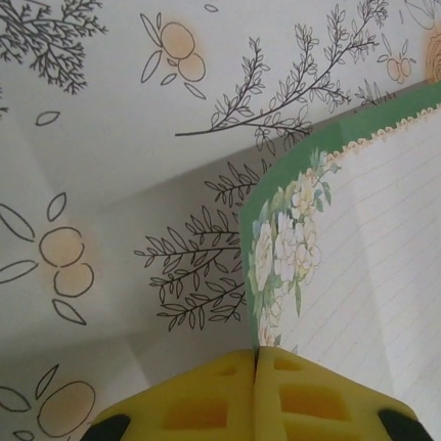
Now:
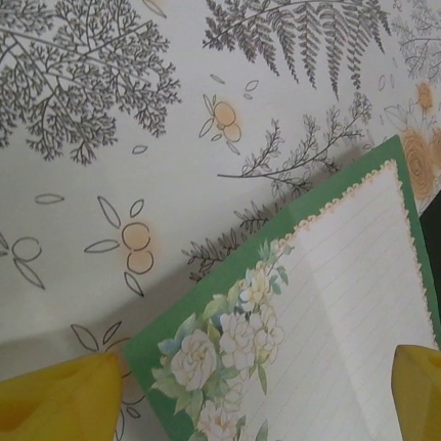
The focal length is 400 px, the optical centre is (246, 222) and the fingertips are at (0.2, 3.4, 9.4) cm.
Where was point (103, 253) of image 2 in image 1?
[15, 280]
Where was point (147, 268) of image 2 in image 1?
[87, 286]
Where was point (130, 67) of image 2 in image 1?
out of view
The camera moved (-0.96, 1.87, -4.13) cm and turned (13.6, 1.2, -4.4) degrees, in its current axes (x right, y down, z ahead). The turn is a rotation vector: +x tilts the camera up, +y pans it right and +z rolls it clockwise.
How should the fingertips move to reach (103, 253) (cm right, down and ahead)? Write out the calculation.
Match in image 1: (15, 280)
Lens distortion: small
Without the rotation = (15, 280) rotated by (-13.6, -1.2, 4.4) degrees = (-19, 364)
Disparity in x = -19 − 103 = -122 px
Pixels from centre = -19 − 246 = -265 px
Depth = (focal length × move right − pixels from centre × move ahead) / disparity = (400 × (-0.96) − (-265) × (-4.13)) / (-122) = (-384 − 1094.45) / (-122) = -1478.45 / (-122) = 12.1 cm
Right of the camera = (x − centre x) × depth / focal length = (103 − 246) × 12.1 / 400 = -4.3 cm
Down from the camera = (y − centre y) × depth / focal length = (253 − 222) × 12.1 / 400 = 0.9 cm
Offset = (right, down, depth) − fingertips = (-4.3, 0.9, 12.1) − (0.2, 3.4, 9.4) = (-4.5, -2.5, 2.7) cm
If I closed now, would that point be between the fingertips? no
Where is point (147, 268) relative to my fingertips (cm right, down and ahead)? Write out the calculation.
Match in image 1: (87, 286)
Lens distortion: small
Without the rotation = (87, 286) rotated by (-13.6, -1.2, 4.4) degrees = (58, 376)
Disparity in y = 376 − 268 = 108 px
Pixels from centre = 376 − 222 = 154 px
Depth = (focal length × move down − pixels from centre × move ahead) / disparity = (400 × 1.87 − 154 × (-4.13)) / 108 = (748 − (-636.02)) / 108 = 1384.02 / 108 = 12.8 cm
Right of the camera = (x − centre x) × depth / focal length = (147 − 246) × 12.8 / 400 = -3.2 cm
Down from the camera = (y − centre y) × depth / focal length = (268 − 222) × 12.8 / 400 = 1.5 cm
Offset = (right, down, depth) − fingertips = (-3.2, 1.5, 12.8) − (0.2, 3.4, 9.4) = (-3.4, -1.9, 3.4) cm
If I closed now, would that point be between the fingertips? no
